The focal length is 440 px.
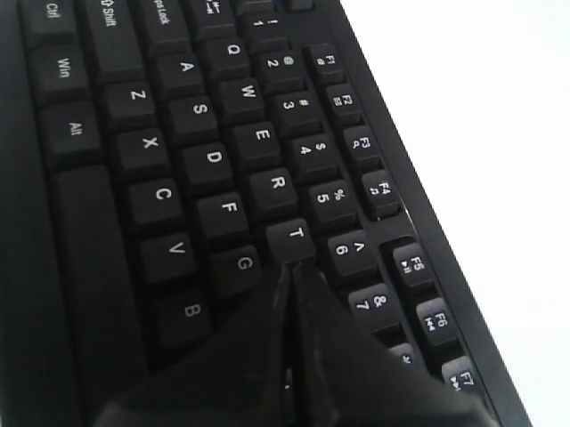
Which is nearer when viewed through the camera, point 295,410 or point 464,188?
point 295,410

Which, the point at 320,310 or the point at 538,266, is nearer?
the point at 320,310

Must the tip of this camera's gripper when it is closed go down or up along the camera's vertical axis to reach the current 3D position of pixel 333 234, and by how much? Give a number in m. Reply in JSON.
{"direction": "up", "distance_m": 0.021}

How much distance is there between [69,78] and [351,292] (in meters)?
0.117

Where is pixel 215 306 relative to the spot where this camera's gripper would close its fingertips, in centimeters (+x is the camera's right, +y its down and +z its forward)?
(-2.2, 0.0, 1.2)

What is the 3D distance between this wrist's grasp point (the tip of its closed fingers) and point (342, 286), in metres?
0.028

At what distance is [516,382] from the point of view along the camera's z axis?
16.6 cm

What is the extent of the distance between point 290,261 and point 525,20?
0.679 feet

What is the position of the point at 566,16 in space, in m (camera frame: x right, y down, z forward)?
(0.165, -0.105, 0.258)

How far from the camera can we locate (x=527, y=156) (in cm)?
20.8

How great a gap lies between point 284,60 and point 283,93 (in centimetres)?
1.5

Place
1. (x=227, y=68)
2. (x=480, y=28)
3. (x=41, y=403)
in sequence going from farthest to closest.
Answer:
(x=480, y=28), (x=227, y=68), (x=41, y=403)

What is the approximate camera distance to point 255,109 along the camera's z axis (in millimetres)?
159

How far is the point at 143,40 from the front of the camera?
16.2cm

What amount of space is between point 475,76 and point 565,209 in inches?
2.96

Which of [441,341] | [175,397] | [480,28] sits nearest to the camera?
[175,397]

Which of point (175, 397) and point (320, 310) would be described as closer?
point (175, 397)

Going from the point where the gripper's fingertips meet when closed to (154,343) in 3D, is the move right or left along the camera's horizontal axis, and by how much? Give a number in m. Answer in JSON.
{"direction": "left", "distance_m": 0.038}

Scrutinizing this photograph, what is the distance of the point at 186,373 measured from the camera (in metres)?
0.064

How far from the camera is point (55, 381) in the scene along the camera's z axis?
0.387ft

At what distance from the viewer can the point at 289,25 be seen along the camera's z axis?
180mm

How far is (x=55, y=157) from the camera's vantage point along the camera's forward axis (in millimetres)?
139

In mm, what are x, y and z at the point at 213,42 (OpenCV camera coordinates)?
(-27, -58, 166)

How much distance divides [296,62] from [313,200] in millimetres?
57

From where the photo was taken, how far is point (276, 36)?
173 millimetres

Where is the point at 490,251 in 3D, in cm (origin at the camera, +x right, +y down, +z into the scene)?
(8.6, 2.3, 18.5)

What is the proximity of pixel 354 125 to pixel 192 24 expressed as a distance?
0.073m
